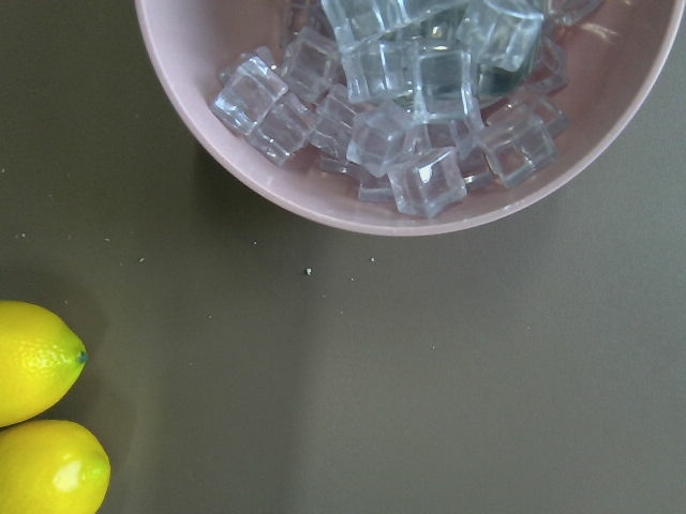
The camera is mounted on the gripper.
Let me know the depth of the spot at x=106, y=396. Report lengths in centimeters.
It's roughly 30.5 cm from the lens.
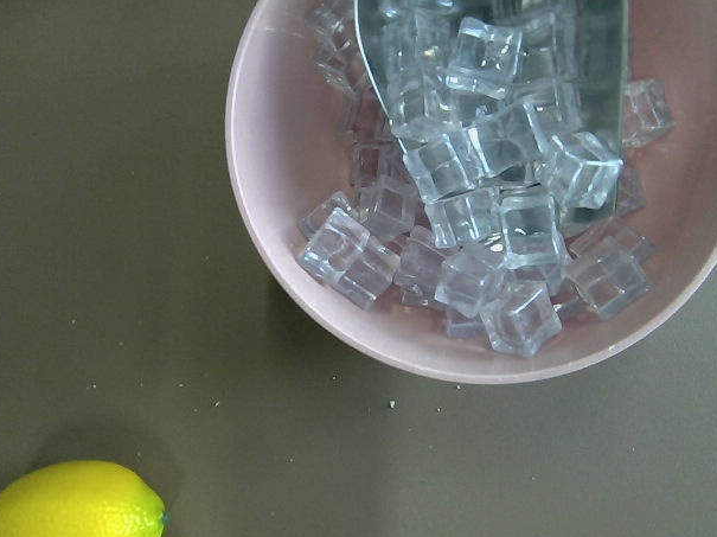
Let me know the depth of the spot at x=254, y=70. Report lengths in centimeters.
It's roughly 22.5 cm from the lens.
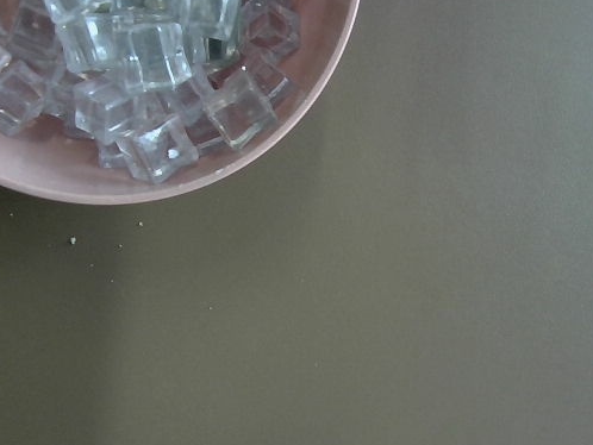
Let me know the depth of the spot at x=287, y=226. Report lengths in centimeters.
It's roughly 31.9 cm from the lens.
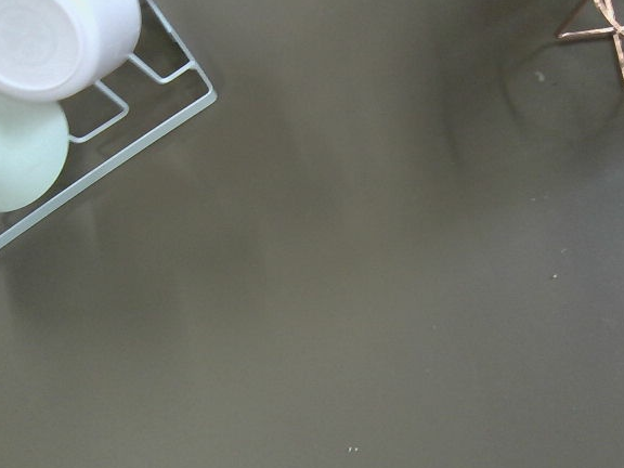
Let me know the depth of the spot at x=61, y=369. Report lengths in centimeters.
It's roughly 34.0 cm from the lens.
